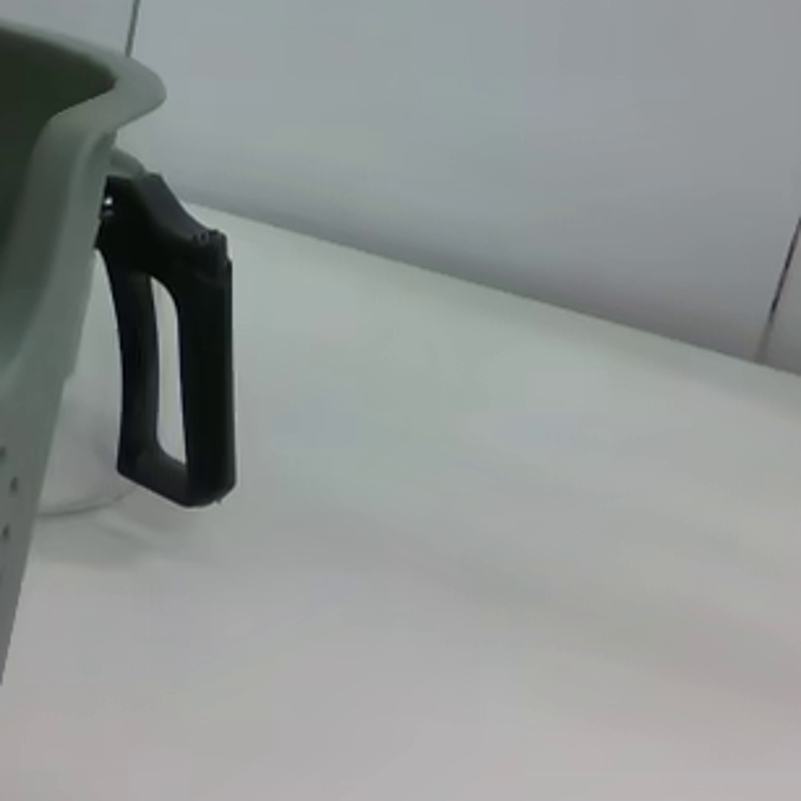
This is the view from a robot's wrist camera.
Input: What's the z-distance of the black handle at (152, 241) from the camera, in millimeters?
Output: 502 mm
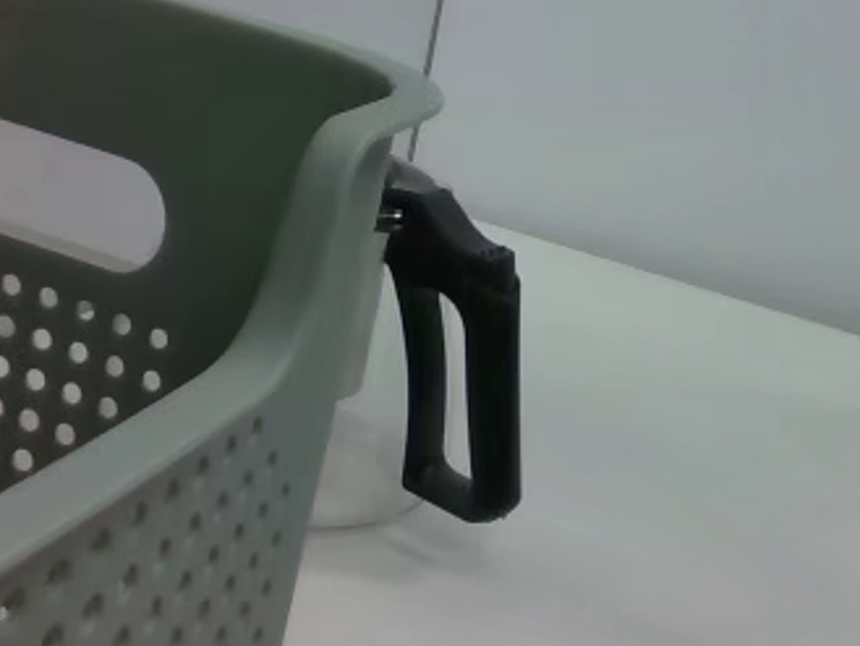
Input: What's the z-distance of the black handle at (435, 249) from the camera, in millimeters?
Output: 503 mm
